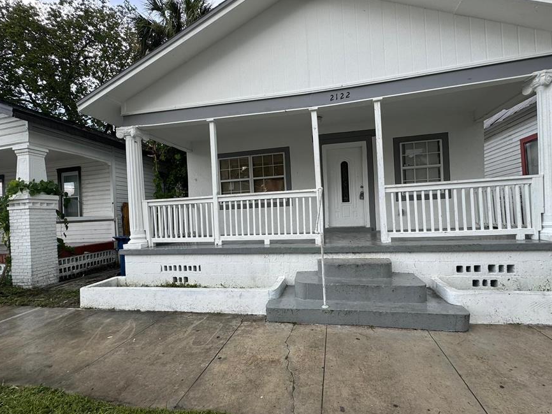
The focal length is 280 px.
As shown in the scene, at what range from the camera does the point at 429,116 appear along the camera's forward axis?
615cm

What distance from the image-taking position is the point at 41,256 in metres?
6.12

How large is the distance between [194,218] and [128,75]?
284cm

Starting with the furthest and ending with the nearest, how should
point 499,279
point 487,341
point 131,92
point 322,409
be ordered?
point 131,92 > point 499,279 > point 487,341 > point 322,409

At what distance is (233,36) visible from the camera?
17.2 feet

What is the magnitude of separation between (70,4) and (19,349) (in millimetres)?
17680

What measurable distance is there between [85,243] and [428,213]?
9478mm

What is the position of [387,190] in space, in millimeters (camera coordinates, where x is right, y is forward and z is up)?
(1814, 4537, 257)

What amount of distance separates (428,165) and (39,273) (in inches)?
346

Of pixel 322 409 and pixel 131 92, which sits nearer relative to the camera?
pixel 322 409

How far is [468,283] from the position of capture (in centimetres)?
400

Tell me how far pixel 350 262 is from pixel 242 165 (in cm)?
411

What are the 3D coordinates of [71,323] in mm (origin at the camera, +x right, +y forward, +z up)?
(-2909, 3979, -1667)

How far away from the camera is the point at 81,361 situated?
2934mm

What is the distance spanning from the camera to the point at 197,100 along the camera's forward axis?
5.38m

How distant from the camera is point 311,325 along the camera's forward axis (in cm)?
351

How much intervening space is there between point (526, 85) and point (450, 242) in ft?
8.74

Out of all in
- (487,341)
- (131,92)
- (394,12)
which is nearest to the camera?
(487,341)

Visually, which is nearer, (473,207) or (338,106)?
(473,207)

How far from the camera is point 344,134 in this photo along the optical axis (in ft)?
21.2

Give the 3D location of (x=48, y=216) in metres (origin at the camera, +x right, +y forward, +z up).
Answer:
(-5.07, 6.31, -0.23)

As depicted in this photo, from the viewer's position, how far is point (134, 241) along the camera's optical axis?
528 centimetres

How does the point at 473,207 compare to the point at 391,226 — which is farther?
the point at 391,226
